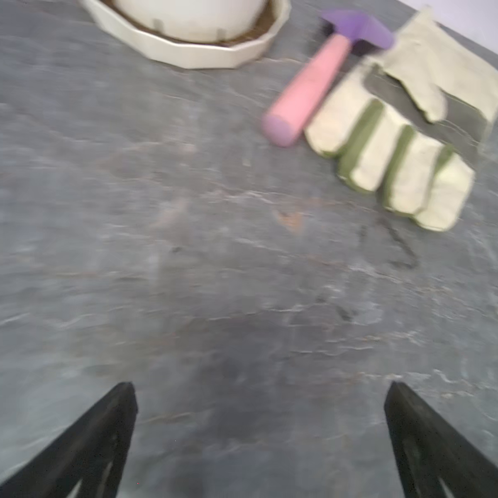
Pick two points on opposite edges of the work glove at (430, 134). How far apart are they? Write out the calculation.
Real size ~ 13.1 cm
Opposite edges: (354, 67), (473, 172)
Apparent size = sqrt((473 - 354)**2 + (172 - 67)**2) = 159 px
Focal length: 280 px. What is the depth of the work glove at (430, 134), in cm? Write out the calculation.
Distance from the camera = focal length * real size / apparent size = 280 * 13.1 / 159 = 23.1 cm
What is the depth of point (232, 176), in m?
0.188
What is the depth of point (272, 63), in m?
0.235
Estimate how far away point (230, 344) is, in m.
0.152
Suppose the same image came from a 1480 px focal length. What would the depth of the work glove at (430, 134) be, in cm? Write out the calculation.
Distance from the camera = focal length * real size / apparent size = 1480 * 13.1 / 159 = 121.9 cm
